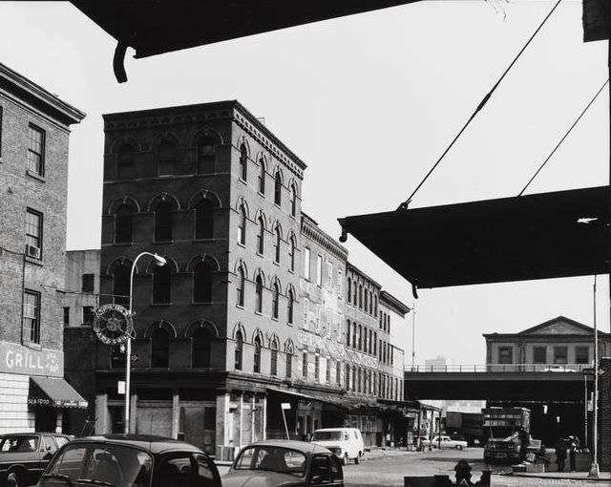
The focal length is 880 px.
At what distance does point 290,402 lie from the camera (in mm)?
50125

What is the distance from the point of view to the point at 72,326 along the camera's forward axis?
1955 inches

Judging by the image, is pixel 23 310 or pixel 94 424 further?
pixel 94 424

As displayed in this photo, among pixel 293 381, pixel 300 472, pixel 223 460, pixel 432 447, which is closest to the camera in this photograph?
pixel 300 472

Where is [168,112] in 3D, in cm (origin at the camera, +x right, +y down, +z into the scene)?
(-708, -679, 4556)

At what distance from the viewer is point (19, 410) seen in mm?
31828

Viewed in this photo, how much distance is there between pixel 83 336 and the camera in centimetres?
4662

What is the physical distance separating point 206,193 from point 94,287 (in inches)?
478

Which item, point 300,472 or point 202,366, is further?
point 202,366

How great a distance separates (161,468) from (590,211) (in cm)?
600

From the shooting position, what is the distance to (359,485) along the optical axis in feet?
93.8

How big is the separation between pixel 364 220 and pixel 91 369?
136 feet

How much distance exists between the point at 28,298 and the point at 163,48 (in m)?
29.7

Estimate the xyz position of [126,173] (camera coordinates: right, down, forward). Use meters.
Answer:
(-9.46, -3.71, 46.56)

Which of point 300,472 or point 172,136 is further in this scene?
point 172,136

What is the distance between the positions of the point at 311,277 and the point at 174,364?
14747 mm

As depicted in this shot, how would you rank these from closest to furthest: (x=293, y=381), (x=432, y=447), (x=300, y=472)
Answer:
(x=300, y=472) → (x=293, y=381) → (x=432, y=447)

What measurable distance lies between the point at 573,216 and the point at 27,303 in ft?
94.0

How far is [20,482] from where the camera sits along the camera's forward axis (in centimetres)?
2064

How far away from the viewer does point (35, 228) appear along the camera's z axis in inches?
1318

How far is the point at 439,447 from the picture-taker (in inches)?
2997

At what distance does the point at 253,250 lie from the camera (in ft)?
153

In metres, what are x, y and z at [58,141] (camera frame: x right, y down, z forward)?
(-9.81, -4.04, 35.03)
